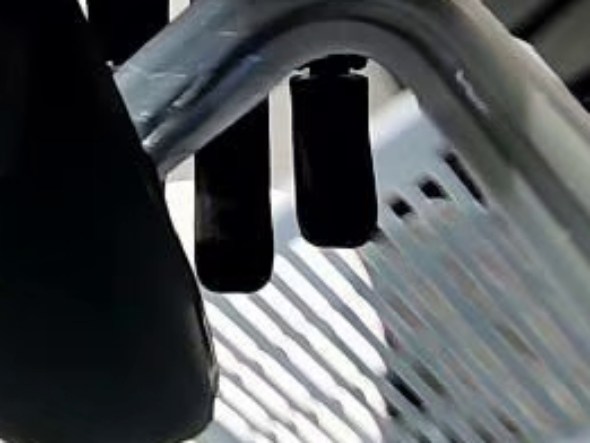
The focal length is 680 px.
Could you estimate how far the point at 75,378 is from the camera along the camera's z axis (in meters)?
0.06

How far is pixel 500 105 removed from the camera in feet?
0.29

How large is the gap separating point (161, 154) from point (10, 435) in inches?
1.55

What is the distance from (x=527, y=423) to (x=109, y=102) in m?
0.36

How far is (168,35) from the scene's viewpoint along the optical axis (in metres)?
0.08

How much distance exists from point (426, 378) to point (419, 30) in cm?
28.3

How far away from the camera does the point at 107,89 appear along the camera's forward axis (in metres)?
0.05

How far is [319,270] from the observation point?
32.6 cm

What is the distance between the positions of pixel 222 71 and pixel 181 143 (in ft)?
0.04

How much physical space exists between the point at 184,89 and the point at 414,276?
250 mm

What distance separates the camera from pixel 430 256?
1.040ft

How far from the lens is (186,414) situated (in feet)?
0.25

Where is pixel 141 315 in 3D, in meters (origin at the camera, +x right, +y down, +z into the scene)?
(-0.014, 0.009, 0.062)

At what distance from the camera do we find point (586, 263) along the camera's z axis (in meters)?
0.09

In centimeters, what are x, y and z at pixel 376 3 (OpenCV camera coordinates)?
(1.0, -2.6, 8.2)

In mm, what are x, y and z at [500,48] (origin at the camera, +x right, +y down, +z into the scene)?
(25, -22, 89)

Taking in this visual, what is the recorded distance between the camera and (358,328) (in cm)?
33.4
